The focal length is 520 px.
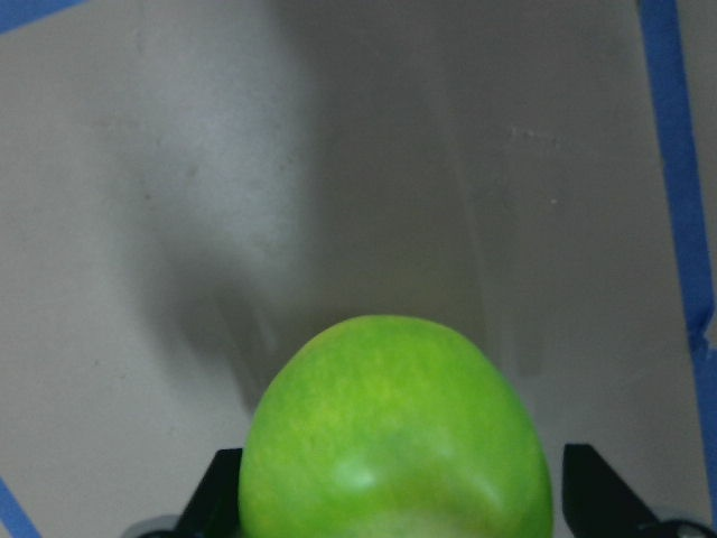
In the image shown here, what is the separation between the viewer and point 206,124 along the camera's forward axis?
13.9 centimetres

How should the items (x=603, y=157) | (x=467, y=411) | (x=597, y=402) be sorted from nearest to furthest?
(x=467, y=411), (x=603, y=157), (x=597, y=402)

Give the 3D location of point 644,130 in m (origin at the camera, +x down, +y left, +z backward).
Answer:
(-0.039, -0.078, -0.143)

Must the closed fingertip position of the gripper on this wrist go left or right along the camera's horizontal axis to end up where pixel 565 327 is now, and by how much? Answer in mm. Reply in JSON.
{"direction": "right", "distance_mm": 51}

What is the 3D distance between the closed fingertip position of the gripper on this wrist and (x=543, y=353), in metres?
0.055

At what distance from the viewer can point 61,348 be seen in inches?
6.23

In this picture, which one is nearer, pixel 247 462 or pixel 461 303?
pixel 247 462

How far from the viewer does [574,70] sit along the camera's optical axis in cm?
13.8

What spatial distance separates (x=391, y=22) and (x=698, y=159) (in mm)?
94

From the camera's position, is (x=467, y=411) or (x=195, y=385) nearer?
(x=467, y=411)

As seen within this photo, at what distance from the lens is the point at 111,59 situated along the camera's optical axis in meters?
0.133

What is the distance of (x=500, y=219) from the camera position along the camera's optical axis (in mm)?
150

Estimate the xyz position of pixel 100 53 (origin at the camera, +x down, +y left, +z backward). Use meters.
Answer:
(-0.056, 0.067, -0.132)

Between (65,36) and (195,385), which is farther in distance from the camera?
(195,385)

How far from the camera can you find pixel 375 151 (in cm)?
14.3

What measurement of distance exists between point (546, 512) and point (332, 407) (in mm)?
61

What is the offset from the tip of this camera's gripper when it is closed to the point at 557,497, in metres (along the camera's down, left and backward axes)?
(0.022, -0.057, -0.023)

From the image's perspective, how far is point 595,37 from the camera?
135 mm

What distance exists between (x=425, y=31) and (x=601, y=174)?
6.3 cm

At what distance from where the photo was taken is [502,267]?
0.509 feet

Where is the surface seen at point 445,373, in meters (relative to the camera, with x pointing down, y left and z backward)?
(0.025, -0.021, -0.128)

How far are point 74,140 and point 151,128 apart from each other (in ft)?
0.069

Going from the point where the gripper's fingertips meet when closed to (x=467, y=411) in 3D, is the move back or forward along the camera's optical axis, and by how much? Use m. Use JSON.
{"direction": "back", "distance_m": 0.036}

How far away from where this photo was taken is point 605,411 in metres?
0.173

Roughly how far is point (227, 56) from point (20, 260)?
0.275 feet

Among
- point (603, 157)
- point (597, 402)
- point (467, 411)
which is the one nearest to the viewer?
point (467, 411)

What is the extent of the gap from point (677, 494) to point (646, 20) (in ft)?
0.521
